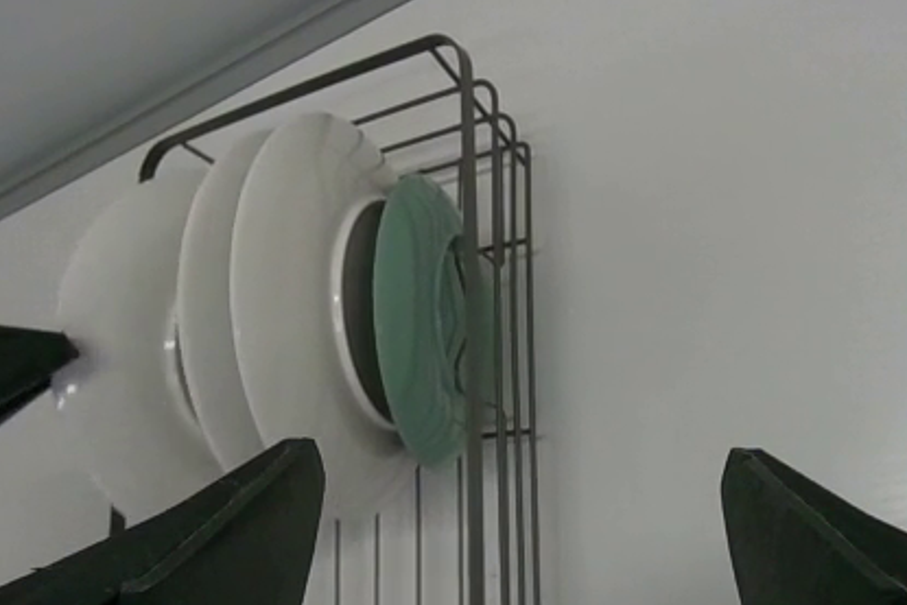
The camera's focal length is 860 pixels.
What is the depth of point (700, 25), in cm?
48.5
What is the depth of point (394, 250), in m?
0.386
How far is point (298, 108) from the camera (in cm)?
64.7
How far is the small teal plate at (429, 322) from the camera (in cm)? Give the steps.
True size ≈ 14.1 cm
Opposite edges: (419, 175), (419, 464)
Size in the image = 464 - 175 = 289 px
Depth = focal length × true size / size in the image = 860 × 14.1 / 289 = 42.0 cm
